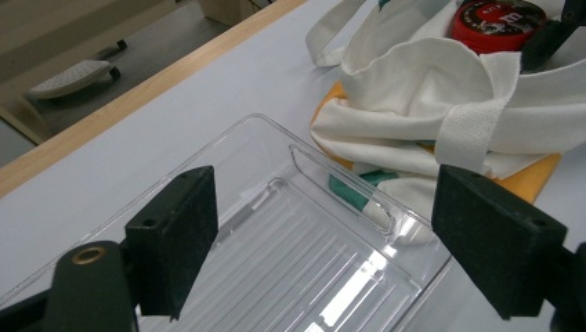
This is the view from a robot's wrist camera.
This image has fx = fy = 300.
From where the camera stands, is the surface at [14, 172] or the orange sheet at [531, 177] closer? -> the orange sheet at [531, 177]
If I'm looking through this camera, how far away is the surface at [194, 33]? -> 1831 mm
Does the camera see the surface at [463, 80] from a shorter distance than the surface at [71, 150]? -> yes
